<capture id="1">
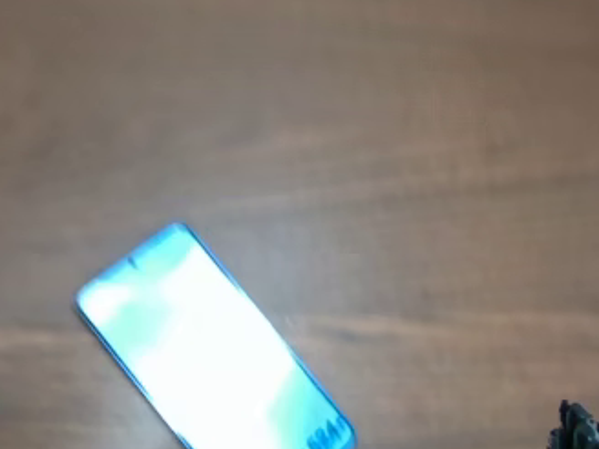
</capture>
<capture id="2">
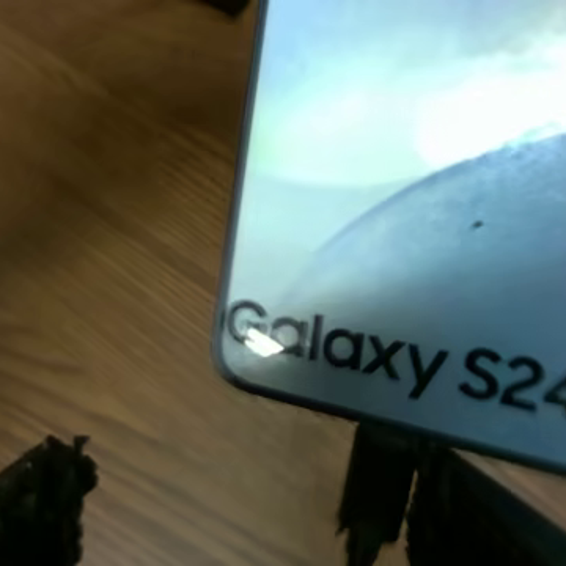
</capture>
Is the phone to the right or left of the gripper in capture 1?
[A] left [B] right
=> A
